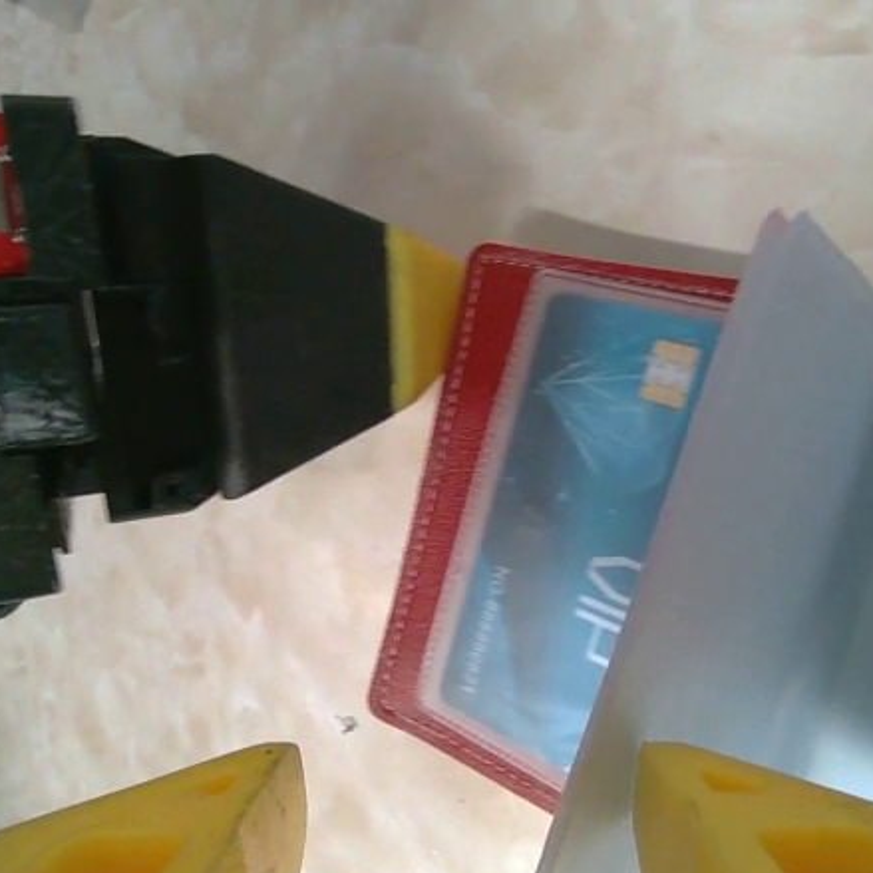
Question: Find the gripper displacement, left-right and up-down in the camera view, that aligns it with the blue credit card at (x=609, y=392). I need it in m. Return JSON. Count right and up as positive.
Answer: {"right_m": 0.026, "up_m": 0.025}

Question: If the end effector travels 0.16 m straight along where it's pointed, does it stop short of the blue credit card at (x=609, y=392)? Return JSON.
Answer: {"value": false}

